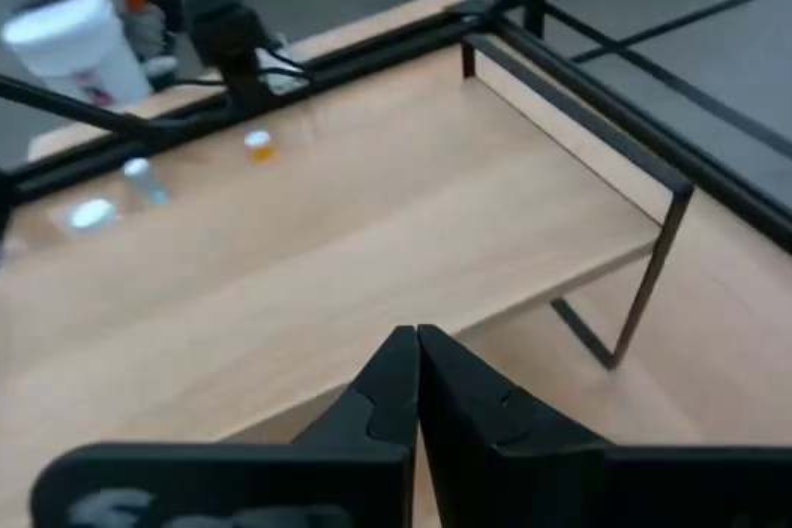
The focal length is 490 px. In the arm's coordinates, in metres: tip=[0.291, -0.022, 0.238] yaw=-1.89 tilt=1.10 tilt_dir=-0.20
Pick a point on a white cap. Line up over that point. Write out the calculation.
White cap: pixel (92, 213)
Spot straight below the gripper: (452, 483)
Gap right in the picture ≈ -0.316 m
Gap up in the picture ≈ 0.278 m
Picture right, in the arm's axes = (cos(yaw), sin(yaw)) = (cos(-1.89), sin(-1.89)) = (-0.314, -0.949)
Picture up, in the arm's axes = (-sin(yaw), cos(yaw)) = (0.949, -0.314)
Move = gap right × picture right + gap up × picture up = -0.316 × (-0.314, -0.949) + 0.278 × (0.949, -0.314) = (0.363, 0.213) m
Target = tip + move = (0.291, -0.022) + (0.363, 0.213) = (0.654, 0.191) m
Distance to move = √(0.363² + 0.213²) = 0.421 m
Lined up to begin with (within 0.02 m)? 0.421 ≥ 0.02, so no
